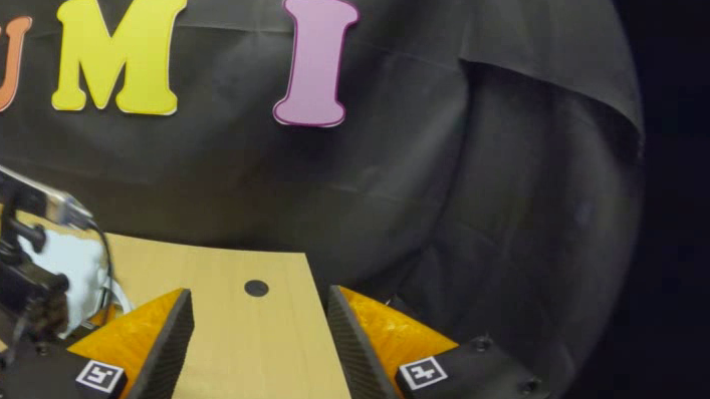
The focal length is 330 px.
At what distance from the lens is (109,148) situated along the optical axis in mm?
569

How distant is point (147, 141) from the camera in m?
0.587

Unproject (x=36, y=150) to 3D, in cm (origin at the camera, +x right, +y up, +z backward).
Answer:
(-74.5, 13.4, -50.6)

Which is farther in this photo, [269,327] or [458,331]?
[458,331]

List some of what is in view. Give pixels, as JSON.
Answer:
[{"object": "suitcase", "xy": [79, 262]}]

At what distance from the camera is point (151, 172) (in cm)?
62.2

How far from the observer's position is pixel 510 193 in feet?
2.629

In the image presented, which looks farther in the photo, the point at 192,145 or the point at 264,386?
the point at 192,145

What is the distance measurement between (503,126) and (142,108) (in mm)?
867

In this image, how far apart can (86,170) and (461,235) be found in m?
1.023

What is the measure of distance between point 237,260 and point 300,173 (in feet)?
0.952

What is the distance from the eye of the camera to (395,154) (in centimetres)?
83.6

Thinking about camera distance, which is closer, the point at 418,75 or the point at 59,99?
the point at 59,99

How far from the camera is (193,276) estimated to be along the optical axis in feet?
2.159

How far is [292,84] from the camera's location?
24.70 inches

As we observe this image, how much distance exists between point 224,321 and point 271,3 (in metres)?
0.735

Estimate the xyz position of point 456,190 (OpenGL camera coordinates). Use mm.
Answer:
(303, 26, -945)

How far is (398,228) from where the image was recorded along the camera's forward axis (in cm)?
94.3
